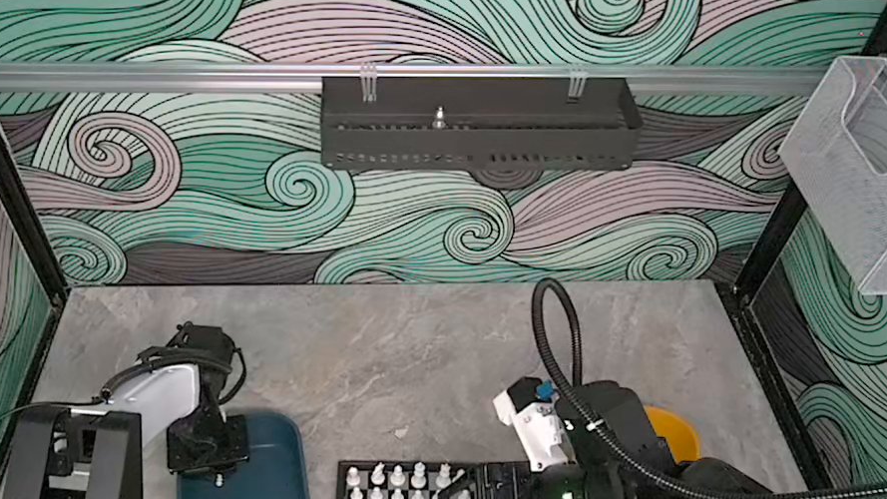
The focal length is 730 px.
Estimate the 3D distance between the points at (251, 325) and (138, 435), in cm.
63.9
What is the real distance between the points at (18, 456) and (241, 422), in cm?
39.8
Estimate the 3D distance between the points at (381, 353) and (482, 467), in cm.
51.2
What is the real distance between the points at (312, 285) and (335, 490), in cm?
42.6
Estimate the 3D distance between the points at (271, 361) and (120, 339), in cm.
25.4
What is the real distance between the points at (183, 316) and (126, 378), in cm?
56.6
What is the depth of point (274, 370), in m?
1.15
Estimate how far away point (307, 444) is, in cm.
104.8
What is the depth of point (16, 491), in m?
0.55
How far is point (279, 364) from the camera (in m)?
1.15
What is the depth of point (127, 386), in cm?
65.1
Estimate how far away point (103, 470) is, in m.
0.55
